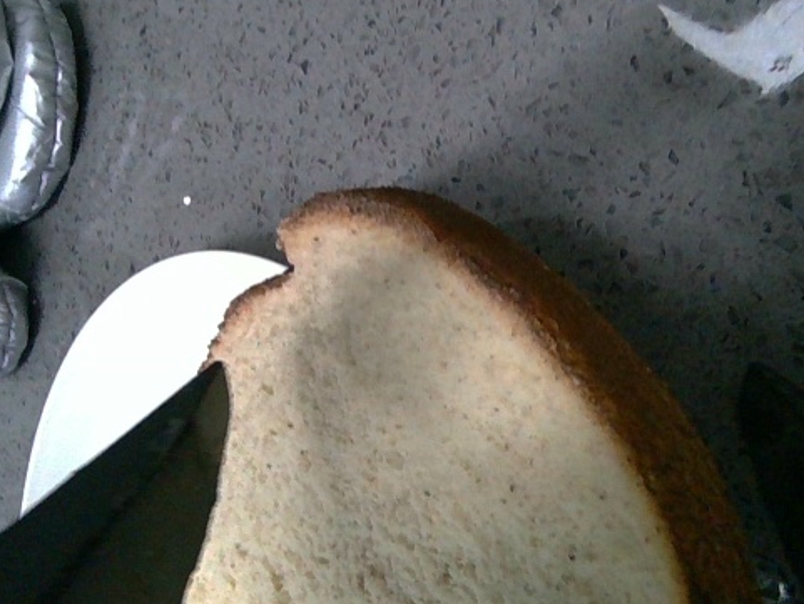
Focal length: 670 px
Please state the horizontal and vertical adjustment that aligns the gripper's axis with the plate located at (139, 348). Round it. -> Left 9 cm, then down 5 cm.
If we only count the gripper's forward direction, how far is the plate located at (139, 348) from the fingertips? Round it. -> 7 cm.
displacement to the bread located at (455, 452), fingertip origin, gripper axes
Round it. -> Left 0 cm, then down 0 cm, then back 1 cm.
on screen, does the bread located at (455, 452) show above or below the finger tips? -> Below.
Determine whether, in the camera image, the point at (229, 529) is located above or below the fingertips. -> Below.
